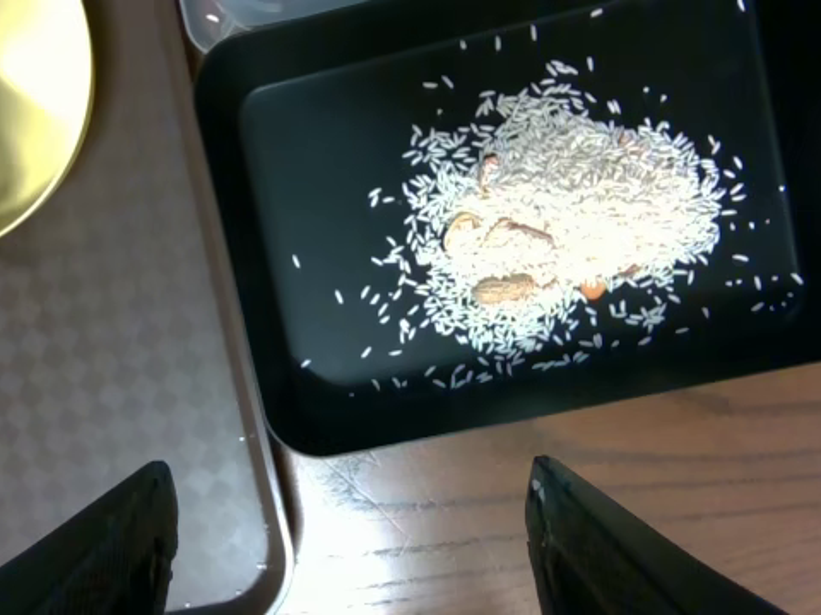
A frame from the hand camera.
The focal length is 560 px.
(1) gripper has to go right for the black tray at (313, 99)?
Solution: No
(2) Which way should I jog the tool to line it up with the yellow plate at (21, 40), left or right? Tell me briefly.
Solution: The answer is left.
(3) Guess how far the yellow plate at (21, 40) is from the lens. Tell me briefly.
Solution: 10.8 in or so.
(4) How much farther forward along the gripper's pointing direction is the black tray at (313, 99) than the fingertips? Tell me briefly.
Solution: Around 8.5 in forward.
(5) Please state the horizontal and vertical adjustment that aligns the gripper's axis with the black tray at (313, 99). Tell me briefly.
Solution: Move 0.6 in left and 2.0 in up.
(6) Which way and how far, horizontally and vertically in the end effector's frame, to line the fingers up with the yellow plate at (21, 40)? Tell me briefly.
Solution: Shift 6.3 in left and 3.1 in up.
